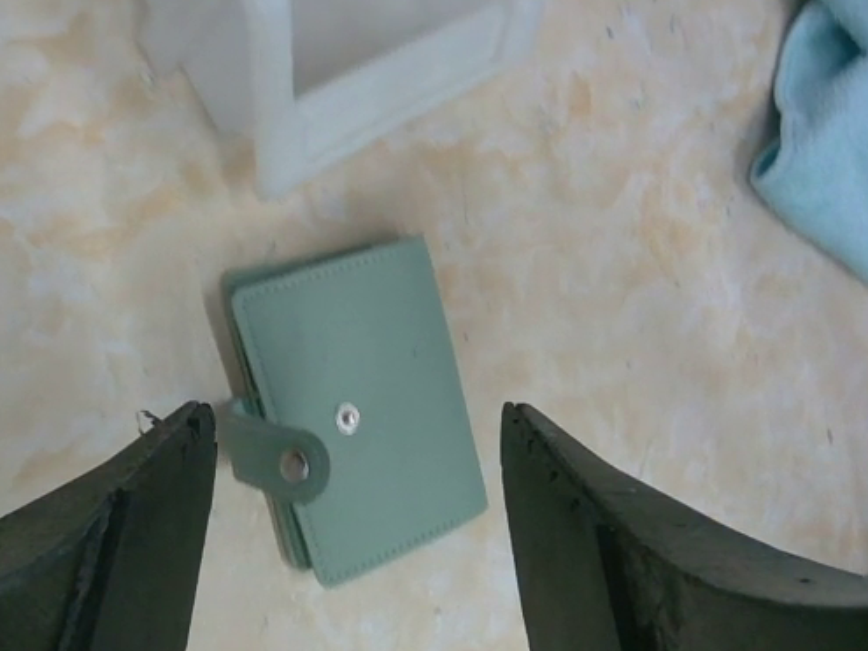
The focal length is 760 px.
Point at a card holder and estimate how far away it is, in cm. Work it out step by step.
Location: (346, 434)
Opposite edges: (306, 262), (376, 566)
Span in the image = √((376 - 306)² + (566 - 262)²) = 312 px
Actual span ≈ 10.6 cm
Depth = focal length × actual span / span in the image = 760 × 10.6 / 312 = 25.8 cm
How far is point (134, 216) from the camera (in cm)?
23.9
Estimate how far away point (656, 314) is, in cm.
35.0
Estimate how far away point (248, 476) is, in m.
0.24
